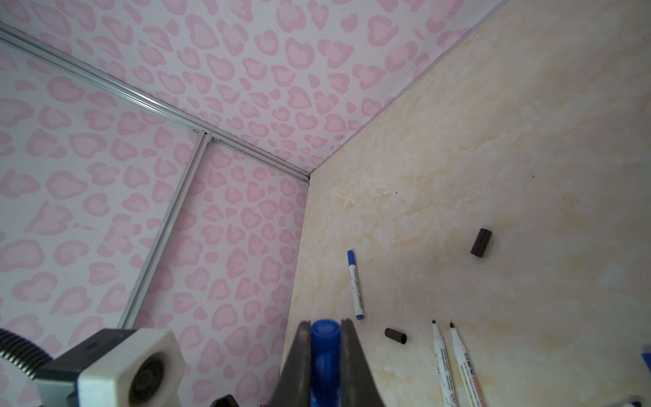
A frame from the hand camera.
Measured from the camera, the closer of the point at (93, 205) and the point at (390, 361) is the point at (390, 361).
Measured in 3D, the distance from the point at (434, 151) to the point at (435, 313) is 25.7 centimetres.
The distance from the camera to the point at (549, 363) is 21.8 centimetres.
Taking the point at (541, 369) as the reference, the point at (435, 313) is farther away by 10.3 centimetres.
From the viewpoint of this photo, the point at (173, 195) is 67.4 centimetres away.
